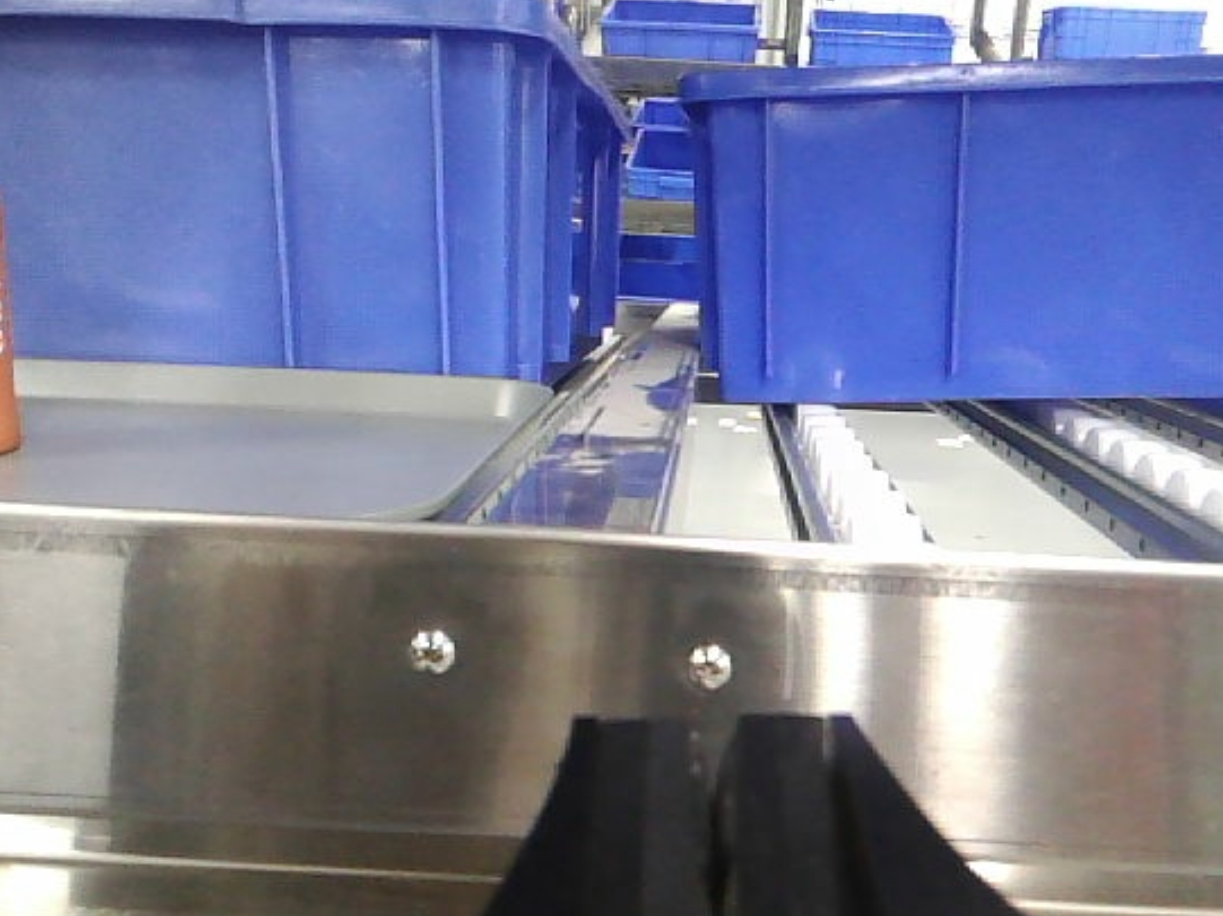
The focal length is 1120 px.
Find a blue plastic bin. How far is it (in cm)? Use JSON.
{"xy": [1169, 225], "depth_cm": 57.8}
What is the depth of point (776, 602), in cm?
22.8
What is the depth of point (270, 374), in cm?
47.2
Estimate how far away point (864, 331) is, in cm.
59.8
